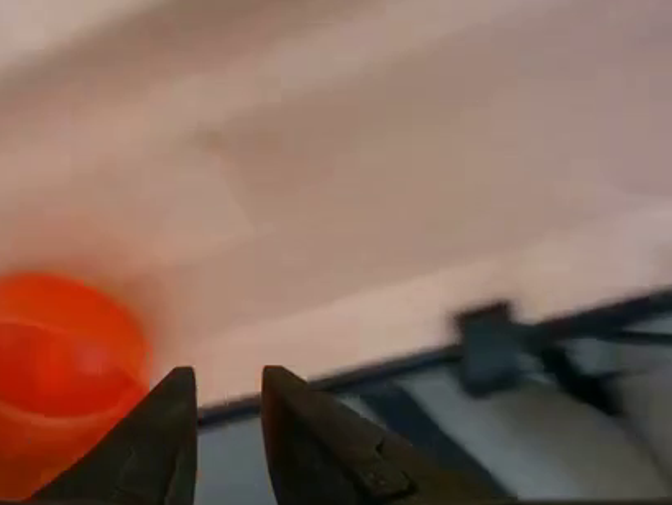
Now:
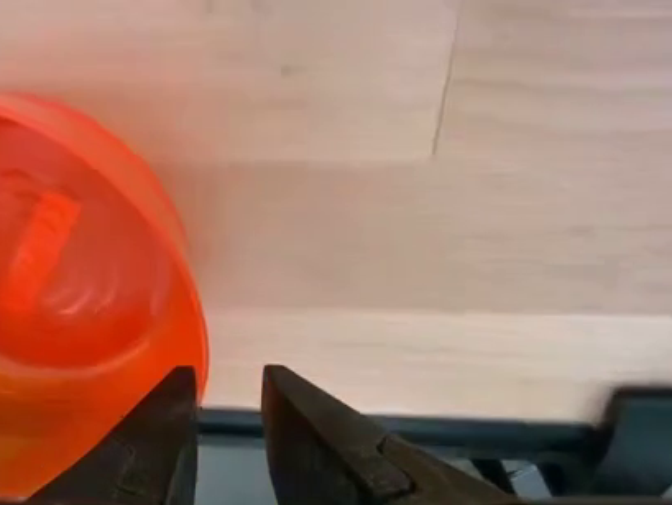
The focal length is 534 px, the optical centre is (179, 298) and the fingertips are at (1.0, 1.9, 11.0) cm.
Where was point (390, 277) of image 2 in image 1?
[275, 296]
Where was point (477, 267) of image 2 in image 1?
[322, 274]
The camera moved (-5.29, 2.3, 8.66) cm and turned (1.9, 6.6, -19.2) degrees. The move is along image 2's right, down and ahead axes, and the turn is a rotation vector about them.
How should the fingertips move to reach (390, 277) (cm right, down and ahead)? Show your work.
In image 1: (275, 296)
Lens distortion: small
With the camera's turn undone = (275, 296) rotated by (-1.9, -6.6, 19.2) degrees = (206, 334)
Parallax in x = 206 − 390 = -184 px
Pixels from centre = 206 − 179 = 27 px
Depth = (focal length × move right − pixels from centre × move ahead) / parallax = (534 × (-5.29) − 27 × 8.66) / (-184) = (-2824.86 − 233.82) / (-184) = -3058.68 / (-184) = 16.6 cm
Right of the camera = (x − centre x) × depth / focal length = (390 − 179) × 16.6 / 534 = 6.6 cm
Down from the camera = (y − centre y) × depth / focal length = (277 − 298) × 16.6 / 534 = -0.7 cm
Offset = (right, down, depth) − fingertips = (6.6, -0.7, 16.6) − (1.0, 1.9, 11.0) = (5.6, -2.6, 5.6) cm
Between the fingers? no
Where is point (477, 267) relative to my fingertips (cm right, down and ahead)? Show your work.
In image 1: (322, 274)
Lens distortion: small
With the camera's turn undone = (322, 274) rotated by (-1.9, -6.6, 19.2) degrees = (256, 329)
Parallax in x = 256 − 477 = -221 px
Pixels from centre = 256 − 179 = 77 px
Depth = (focal length × move right − pixels from centre × move ahead) / parallax = (534 × (-5.29) − 77 × 8.66) / (-221) = (-2824.86 − 666.82) / (-221) = -3491.68 / (-221) = 15.8 cm
Right of the camera = (x − centre x) × depth / focal length = (477 − 179) × 15.8 / 534 = 8.8 cm
Down from the camera = (y − centre y) × depth / focal length = (267 − 298) × 15.8 / 534 = -0.9 cm
Offset = (right, down, depth) − fingertips = (8.8, -0.9, 15.8) − (1.0, 1.9, 11.0) = (7.8, -2.8, 4.8) cm
Between the fingers? no
